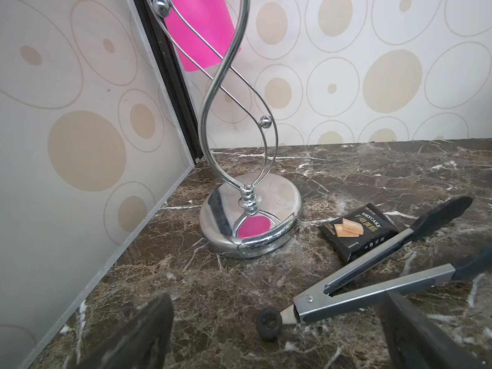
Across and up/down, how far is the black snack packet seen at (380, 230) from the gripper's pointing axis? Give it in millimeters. right 116 millimeters / down 58 millimeters
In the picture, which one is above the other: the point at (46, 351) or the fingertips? the fingertips
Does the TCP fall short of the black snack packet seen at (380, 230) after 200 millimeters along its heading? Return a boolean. false
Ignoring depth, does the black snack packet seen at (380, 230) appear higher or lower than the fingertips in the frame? higher
